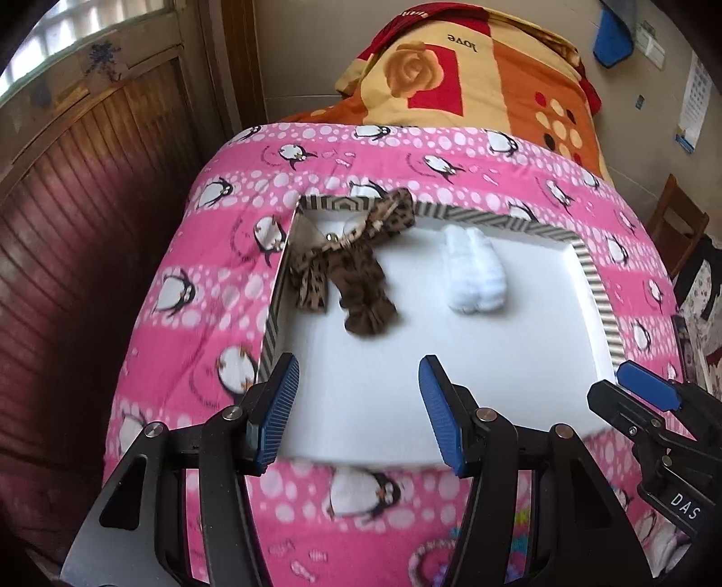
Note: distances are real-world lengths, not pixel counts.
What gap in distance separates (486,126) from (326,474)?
475 millimetres

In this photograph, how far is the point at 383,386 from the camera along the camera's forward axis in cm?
20.1

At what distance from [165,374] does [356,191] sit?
0.266 meters

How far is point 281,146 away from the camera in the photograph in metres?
0.329

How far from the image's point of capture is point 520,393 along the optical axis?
0.649ft

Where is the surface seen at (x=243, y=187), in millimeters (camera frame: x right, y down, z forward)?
(-132, -126, 287)

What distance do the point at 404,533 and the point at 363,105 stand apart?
0.575 meters

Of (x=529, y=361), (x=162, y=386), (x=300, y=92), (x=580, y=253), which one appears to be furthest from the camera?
(x=300, y=92)

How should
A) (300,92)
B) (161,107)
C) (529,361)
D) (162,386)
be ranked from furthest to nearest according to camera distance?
(300,92), (161,107), (529,361), (162,386)

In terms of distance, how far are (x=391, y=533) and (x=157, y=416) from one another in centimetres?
20.3

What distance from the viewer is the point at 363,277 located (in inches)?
8.69

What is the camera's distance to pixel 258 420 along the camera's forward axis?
0.074m

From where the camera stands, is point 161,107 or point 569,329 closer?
point 569,329

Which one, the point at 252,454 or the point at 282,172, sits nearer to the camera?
the point at 252,454

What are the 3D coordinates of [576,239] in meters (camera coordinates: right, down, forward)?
(0.267, -0.068, 0.256)

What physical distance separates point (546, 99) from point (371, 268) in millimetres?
498

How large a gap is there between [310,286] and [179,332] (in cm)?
12.4

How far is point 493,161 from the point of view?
0.321 m

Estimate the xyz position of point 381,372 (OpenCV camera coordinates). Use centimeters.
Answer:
(1.9, 5.8, 20.6)

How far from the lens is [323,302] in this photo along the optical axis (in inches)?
8.90

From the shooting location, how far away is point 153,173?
1.091 feet

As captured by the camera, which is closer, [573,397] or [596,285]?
[573,397]

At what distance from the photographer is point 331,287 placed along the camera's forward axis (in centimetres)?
24.0
